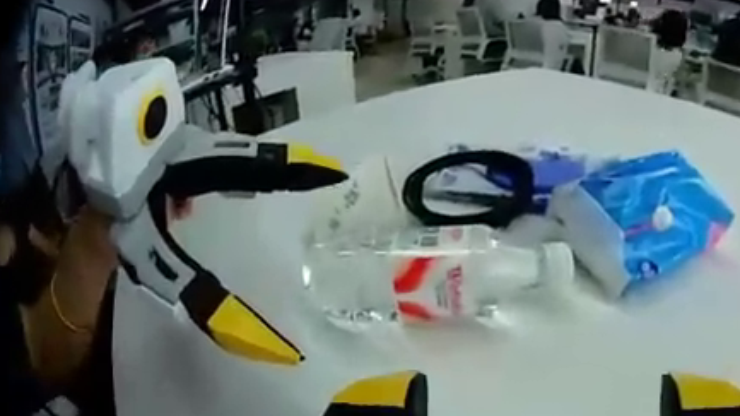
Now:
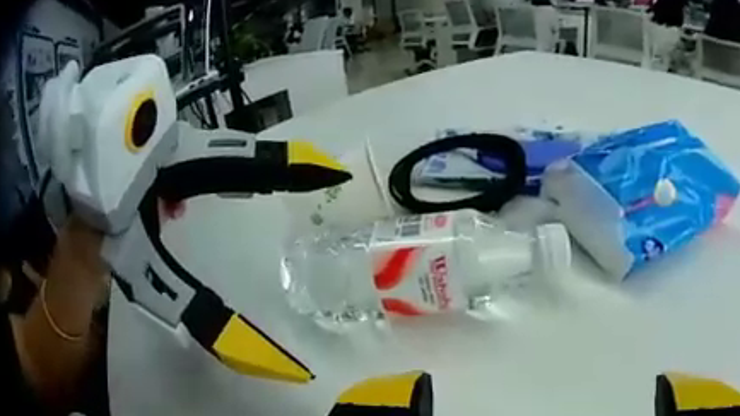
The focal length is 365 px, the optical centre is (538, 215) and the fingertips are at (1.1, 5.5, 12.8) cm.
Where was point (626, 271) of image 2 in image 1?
[622, 288]
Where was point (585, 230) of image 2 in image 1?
[587, 249]
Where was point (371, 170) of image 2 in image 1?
[390, 181]
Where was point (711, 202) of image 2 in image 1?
[705, 229]
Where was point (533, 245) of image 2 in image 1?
[539, 261]
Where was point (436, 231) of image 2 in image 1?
[453, 244]
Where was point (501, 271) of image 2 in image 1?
[510, 283]
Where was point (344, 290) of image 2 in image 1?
[362, 292]
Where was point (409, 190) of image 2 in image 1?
[421, 201]
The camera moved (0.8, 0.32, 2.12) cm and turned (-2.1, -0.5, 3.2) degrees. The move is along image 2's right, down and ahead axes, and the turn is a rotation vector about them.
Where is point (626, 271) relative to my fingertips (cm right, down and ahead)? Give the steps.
Same point in image 1: (622, 288)
Lens distortion: small
Corrected for the turn = (622, 288) rotated by (2.1, 0.5, -3.2) degrees = (628, 269)
Shift in x = 628 - 626 = 2 px, too small to triangulate
Estimated depth ≈ 24.2 cm
Right of the camera ≈ 6.0 cm
Down from the camera ≈ 3.8 cm
Offset = (right, down, depth) - fingertips = (6.0, 3.8, 24.2) - (1.1, 5.5, 12.8) = (4.9, -1.7, 11.4) cm
Is that point where the fingertips would close? no
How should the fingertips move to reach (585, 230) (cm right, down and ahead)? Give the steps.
Same point in image 1: (587, 249)
Lens distortion: small
Corrected for the turn = (587, 249) rotated by (2.1, 0.5, -3.2) degrees = (592, 233)
Shift in x = 592 - 585 = 7 px, too small to triangulate
Estimated depth ≈ 26.2 cm
Right of the camera = (x - centre x) × depth / focal length = (585 - 538) × 26.2 / 365 = 3.4 cm
Down from the camera = (y - centre y) × depth / focal length = (230 - 215) × 26.2 / 365 = 1.1 cm
Offset = (right, down, depth) - fingertips = (3.4, 1.1, 26.2) - (1.1, 5.5, 12.8) = (2.3, -4.4, 13.4) cm
Is that point where the fingertips would close? no
